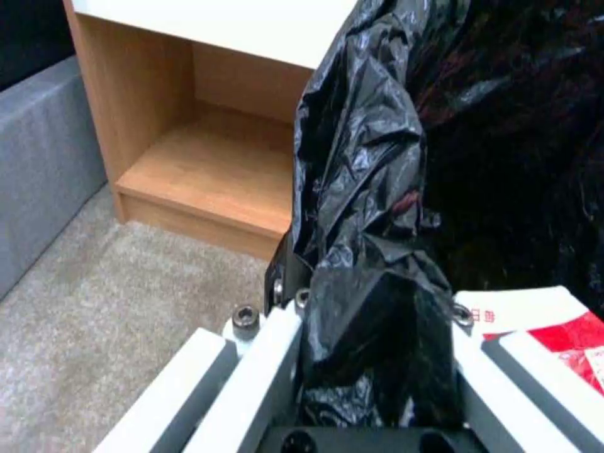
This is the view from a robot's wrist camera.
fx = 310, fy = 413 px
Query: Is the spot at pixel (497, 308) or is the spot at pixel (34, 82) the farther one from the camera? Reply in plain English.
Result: That would be the spot at pixel (34, 82).
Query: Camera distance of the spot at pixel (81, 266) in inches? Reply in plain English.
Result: The depth is 19.7 inches.
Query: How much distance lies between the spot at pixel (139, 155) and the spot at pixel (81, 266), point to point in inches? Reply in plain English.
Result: About 7.0 inches apart.
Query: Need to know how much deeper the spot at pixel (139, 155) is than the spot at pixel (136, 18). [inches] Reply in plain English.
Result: Approximately 7.6 inches.
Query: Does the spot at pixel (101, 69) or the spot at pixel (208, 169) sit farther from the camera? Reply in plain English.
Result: The spot at pixel (208, 169) is farther.
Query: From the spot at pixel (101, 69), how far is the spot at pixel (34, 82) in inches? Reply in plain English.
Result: ~4.4 inches
